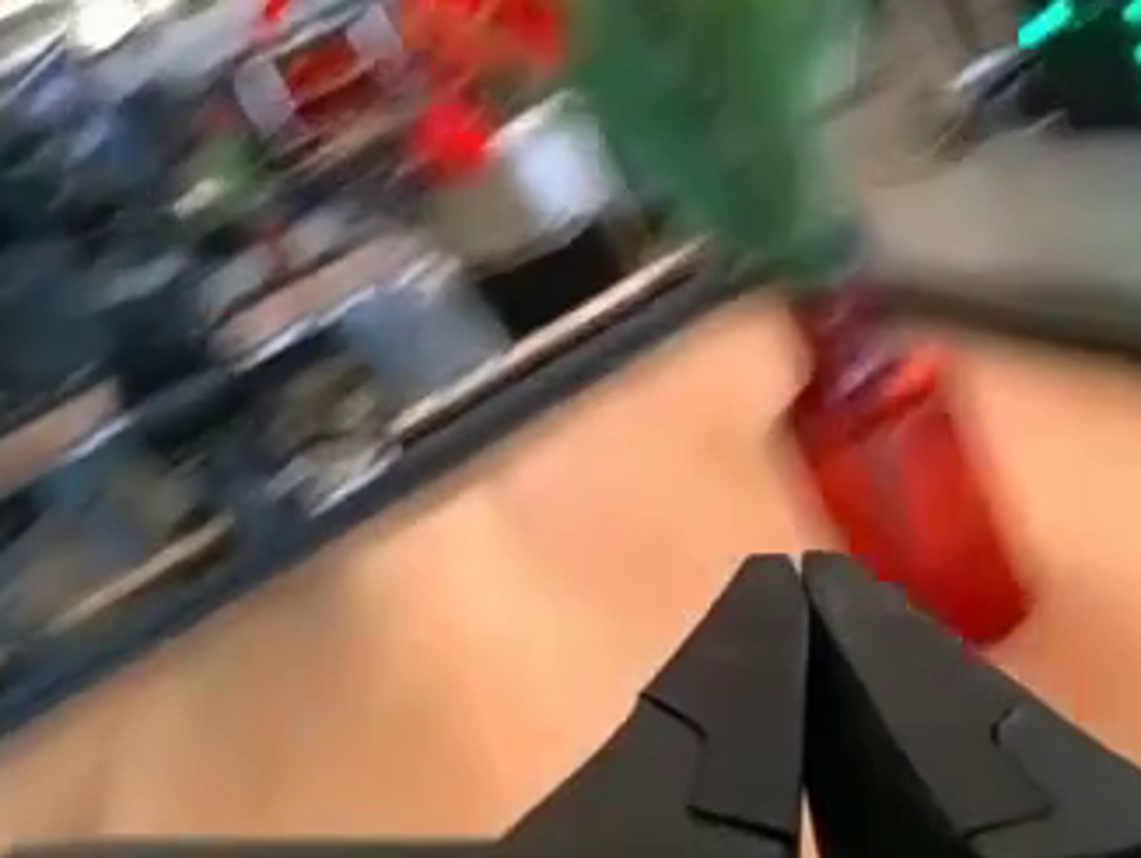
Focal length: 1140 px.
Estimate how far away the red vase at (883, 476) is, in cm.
36.1
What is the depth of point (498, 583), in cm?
58.4
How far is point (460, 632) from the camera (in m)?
0.56
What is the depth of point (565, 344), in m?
0.87
